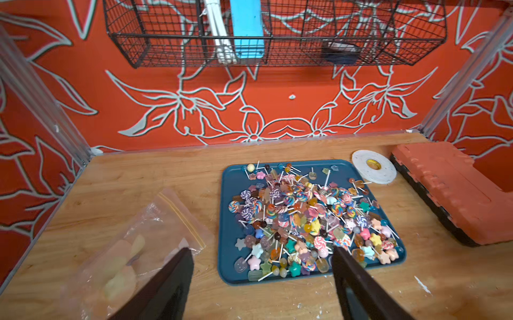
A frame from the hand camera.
Tool tip moves 500 millimeters along its heading. Still short of the tray at x=236, y=182 afterwards? -> No.
gap between jaw tips and the ziploc bag at x=164, y=229? -> 352 millimeters.
